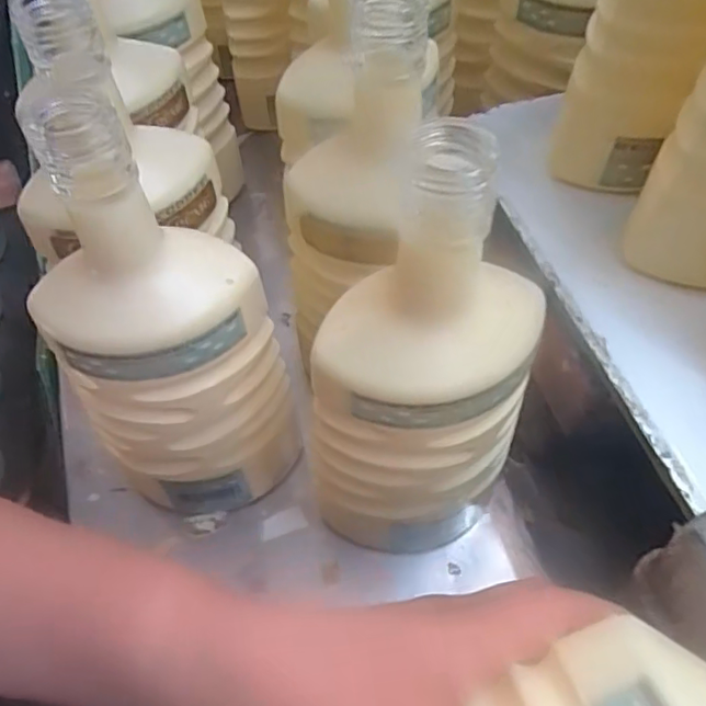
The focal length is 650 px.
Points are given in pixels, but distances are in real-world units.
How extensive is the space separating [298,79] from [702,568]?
0.301 m

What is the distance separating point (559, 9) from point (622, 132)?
0.118 metres

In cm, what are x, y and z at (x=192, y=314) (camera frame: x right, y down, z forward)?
(-6.6, -1.6, 26.8)

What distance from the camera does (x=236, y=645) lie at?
210mm

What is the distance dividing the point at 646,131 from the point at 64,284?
0.287 m

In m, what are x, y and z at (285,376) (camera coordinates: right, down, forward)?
(-0.037, 0.013, 0.356)

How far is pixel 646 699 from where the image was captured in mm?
191

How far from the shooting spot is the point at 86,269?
0.258 m

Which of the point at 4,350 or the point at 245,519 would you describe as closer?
the point at 245,519

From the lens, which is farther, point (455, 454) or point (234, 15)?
point (234, 15)

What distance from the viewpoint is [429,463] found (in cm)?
28.9

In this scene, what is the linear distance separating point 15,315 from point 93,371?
62.7cm

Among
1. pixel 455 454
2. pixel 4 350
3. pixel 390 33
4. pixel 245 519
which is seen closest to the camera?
pixel 390 33

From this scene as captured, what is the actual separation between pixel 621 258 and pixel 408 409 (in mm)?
164

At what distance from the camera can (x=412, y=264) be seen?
235 millimetres

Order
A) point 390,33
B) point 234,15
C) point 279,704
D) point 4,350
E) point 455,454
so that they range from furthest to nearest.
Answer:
point 4,350
point 234,15
point 455,454
point 390,33
point 279,704

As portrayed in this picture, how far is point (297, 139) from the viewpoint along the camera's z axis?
37.5 centimetres

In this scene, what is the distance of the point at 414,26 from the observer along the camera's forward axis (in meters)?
0.254

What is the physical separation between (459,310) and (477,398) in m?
0.039

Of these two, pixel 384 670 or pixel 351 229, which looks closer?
pixel 384 670

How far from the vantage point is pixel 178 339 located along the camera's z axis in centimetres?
26.8

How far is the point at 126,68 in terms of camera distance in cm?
36.0

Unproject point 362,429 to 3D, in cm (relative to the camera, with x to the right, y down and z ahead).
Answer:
(0.4, 3.2, 27.5)
